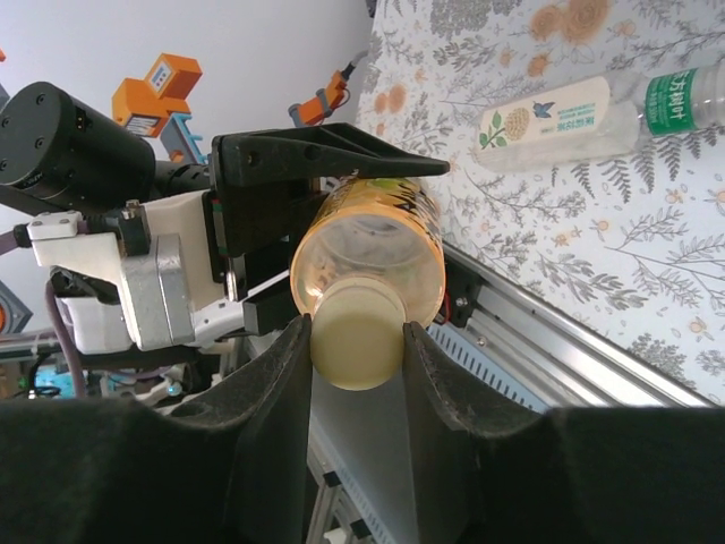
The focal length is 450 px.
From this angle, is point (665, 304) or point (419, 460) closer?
point (419, 460)

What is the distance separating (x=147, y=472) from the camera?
39mm

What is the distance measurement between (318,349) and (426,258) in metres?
0.058

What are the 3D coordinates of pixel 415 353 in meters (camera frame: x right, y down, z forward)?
(0.012, 0.020, 0.110)

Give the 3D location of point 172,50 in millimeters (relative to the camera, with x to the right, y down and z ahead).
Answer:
(-266, -305, 613)

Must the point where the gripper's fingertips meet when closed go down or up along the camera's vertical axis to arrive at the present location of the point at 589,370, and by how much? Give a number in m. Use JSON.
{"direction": "down", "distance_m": 0.072}

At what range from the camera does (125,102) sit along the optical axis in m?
0.609

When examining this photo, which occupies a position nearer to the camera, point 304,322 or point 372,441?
point 304,322

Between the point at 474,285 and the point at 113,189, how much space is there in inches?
15.03

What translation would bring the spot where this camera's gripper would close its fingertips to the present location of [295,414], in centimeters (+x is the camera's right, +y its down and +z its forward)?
(-1.3, 1.2, -5.4)

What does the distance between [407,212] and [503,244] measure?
1.096ft

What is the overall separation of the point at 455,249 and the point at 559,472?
520 millimetres

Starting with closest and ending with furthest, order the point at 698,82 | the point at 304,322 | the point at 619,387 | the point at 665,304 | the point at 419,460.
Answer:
the point at 419,460
the point at 304,322
the point at 698,82
the point at 665,304
the point at 619,387

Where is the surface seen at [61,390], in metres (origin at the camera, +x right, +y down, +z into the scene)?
(-0.457, 0.181, 0.665)

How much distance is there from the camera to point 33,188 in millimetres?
220

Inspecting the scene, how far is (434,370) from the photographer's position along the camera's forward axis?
9.8 centimetres

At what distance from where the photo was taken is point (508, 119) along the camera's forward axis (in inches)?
15.43

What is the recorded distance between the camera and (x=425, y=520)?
0.088m

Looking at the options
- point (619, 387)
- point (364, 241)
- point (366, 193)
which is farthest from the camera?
point (619, 387)

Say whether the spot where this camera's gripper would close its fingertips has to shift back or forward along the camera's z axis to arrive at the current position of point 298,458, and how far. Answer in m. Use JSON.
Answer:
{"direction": "back", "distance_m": 0.048}

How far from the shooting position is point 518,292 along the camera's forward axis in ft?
1.539

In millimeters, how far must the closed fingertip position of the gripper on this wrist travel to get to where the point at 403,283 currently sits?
32

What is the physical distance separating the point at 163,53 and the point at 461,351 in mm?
564

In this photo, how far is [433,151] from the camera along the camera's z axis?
0.571 meters

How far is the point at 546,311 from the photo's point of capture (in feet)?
1.444

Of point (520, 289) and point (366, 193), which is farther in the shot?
point (520, 289)

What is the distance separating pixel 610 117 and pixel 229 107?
21.49 inches
